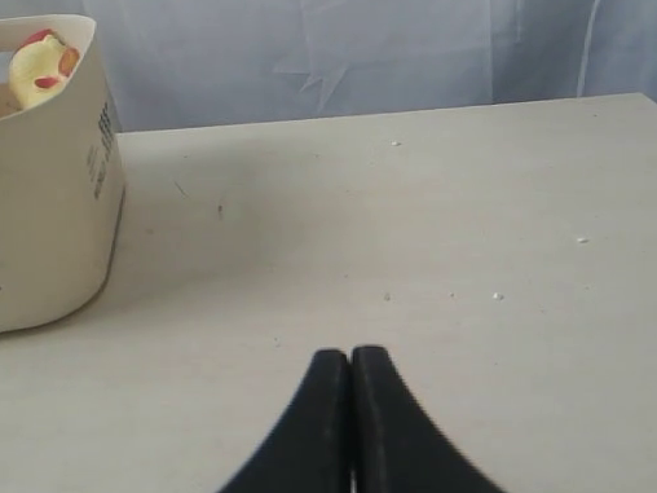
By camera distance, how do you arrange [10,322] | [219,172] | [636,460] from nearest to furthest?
[636,460] → [10,322] → [219,172]

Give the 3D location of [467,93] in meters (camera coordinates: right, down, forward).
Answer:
(0.166, -0.182, 0.750)

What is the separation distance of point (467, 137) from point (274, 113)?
0.269m

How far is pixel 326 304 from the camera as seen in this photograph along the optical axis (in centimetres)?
41.1

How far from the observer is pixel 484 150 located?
1.879 feet

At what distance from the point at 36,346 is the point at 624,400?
339 millimetres

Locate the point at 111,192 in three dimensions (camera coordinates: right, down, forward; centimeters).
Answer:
(-16.4, -4.1, 48.8)

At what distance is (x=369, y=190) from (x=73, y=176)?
0.756ft

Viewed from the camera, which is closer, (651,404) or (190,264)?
(651,404)

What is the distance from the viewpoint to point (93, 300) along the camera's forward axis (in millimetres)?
433

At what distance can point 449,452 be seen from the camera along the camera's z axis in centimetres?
8.2

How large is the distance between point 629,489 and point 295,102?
575mm

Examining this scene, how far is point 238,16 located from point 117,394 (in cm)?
48.5

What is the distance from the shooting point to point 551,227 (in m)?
0.467

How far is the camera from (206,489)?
31.0cm

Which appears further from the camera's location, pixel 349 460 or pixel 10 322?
pixel 10 322

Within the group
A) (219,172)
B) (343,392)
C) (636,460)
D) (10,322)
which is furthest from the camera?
(219,172)

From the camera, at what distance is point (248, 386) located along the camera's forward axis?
1.177 feet

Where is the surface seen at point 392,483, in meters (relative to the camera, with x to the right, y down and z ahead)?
(0.007, 0.027, 0.075)

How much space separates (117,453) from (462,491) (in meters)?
0.295

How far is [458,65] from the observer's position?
2.400 feet

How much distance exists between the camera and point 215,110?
770 mm

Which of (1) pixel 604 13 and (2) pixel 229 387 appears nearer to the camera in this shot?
(2) pixel 229 387
